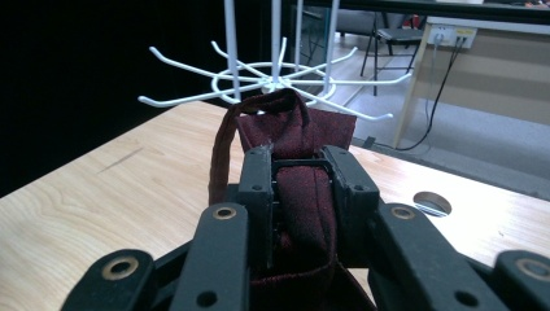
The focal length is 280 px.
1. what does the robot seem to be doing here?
it's gripping a dark maroon piece of fabric, maybe to hang it on the white rack.
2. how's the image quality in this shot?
a bit soft and grainy
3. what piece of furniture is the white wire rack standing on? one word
table
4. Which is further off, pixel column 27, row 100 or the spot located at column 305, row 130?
pixel column 27, row 100
